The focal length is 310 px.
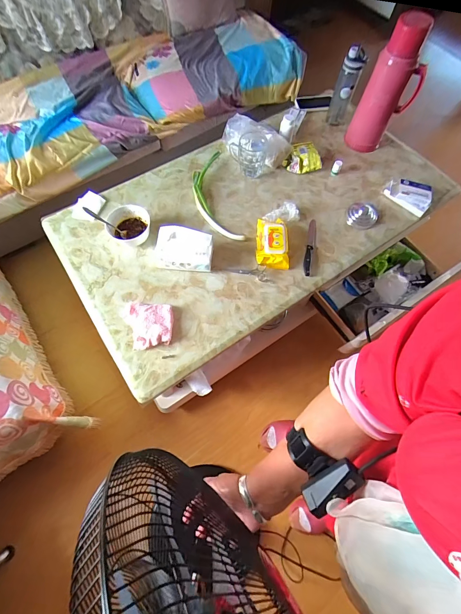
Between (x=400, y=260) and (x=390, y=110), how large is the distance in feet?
1.812

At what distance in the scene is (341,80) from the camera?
1029 millimetres

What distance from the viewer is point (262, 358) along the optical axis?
1232 mm

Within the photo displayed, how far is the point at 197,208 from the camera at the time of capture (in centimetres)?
99.4

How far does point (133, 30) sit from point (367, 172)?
134.5cm

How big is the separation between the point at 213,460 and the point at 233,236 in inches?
31.48

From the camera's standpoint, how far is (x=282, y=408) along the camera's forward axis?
1.214 metres

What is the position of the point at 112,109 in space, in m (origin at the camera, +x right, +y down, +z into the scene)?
(-0.505, -0.843, 1.280)

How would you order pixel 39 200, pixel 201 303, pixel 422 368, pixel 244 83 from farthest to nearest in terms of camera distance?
1. pixel 244 83
2. pixel 39 200
3. pixel 201 303
4. pixel 422 368

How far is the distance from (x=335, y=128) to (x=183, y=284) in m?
0.879

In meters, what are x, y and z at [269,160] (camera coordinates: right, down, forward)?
(0.138, -0.518, 1.071)

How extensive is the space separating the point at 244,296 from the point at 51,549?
3.575ft

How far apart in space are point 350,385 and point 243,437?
93.4 centimetres

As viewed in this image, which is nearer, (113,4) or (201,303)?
(201,303)

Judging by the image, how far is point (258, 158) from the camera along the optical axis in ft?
3.249

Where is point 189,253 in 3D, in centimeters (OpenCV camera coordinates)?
(-11.3, -14.8, 84.5)

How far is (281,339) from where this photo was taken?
1226 millimetres

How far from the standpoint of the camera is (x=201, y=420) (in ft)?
3.898

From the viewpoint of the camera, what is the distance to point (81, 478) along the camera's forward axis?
3.777 ft

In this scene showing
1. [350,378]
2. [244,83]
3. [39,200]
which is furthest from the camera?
[244,83]

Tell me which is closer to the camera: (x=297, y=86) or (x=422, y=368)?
(x=422, y=368)

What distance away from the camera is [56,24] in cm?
128.9

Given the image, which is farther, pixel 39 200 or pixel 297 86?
pixel 297 86
